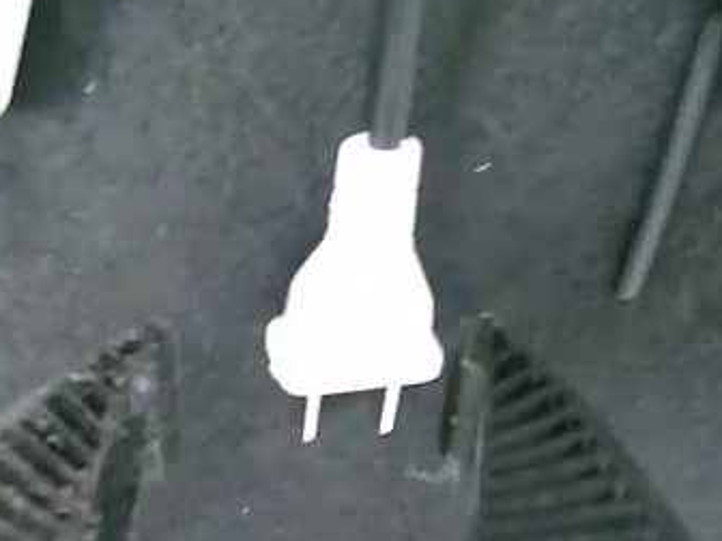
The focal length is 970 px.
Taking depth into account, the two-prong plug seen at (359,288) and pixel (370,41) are 3.4 centimeters apart.
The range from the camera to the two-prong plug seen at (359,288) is 13.9 centimeters.
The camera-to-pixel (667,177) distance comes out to 14.5 centimeters.
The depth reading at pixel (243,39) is 13.1 centimeters.
